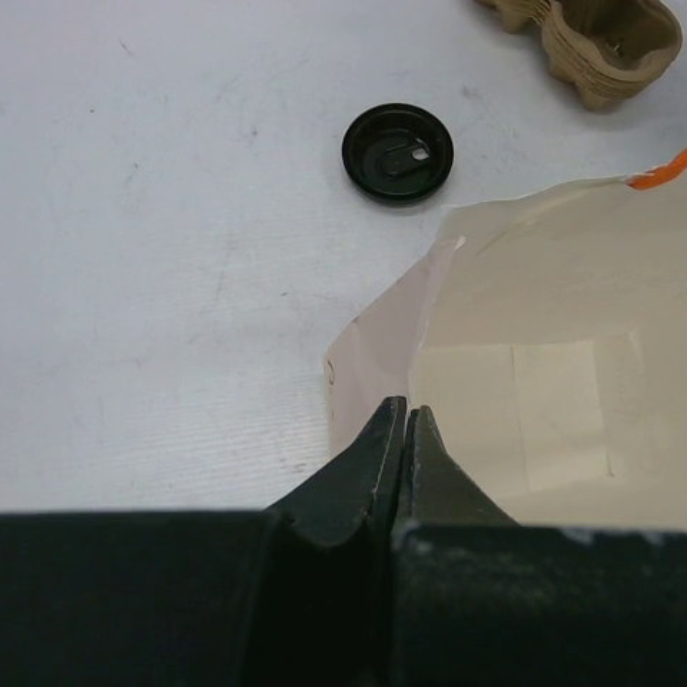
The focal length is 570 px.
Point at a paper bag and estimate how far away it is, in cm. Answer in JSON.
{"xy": [546, 357], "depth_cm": 40.0}
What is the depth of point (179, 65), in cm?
47.4
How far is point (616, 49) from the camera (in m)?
0.50
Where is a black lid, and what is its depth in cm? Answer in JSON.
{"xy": [398, 150], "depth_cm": 47.1}
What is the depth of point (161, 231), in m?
0.43
